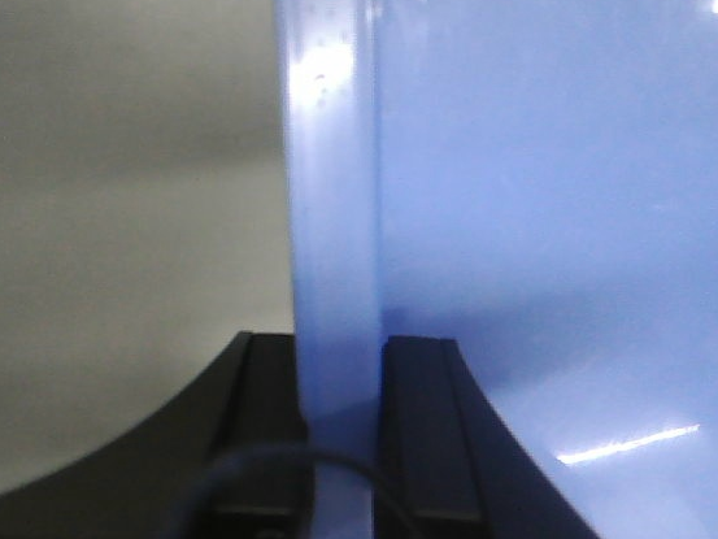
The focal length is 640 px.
Say the depth of point (x=495, y=446). 8.2 centimeters.
Can you tell if point (x=507, y=116) is more than 8.7 centimeters away from the camera? Reply YES or NO. YES.
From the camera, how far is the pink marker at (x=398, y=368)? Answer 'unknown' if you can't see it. unknown
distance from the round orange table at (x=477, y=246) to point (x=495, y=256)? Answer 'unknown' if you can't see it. unknown
At which pixel can you see a blue tray, and how far away, in cm? Answer 'unknown' if you can't see it. (x=555, y=221), 13.2 centimeters
